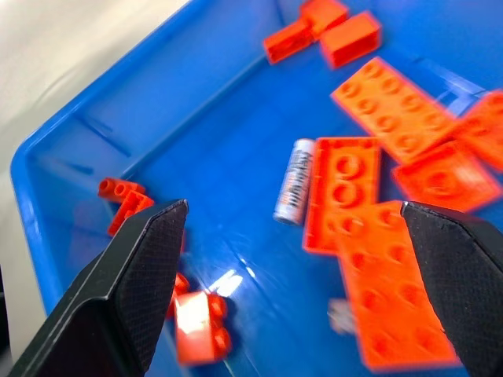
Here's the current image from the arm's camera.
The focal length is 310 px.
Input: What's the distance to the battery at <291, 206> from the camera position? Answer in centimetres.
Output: Roughly 16.5 centimetres from the viewpoint.
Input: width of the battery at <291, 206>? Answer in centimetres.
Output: Close to 1.4 centimetres.
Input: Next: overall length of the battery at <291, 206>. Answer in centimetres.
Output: Looks like 4.9 centimetres.
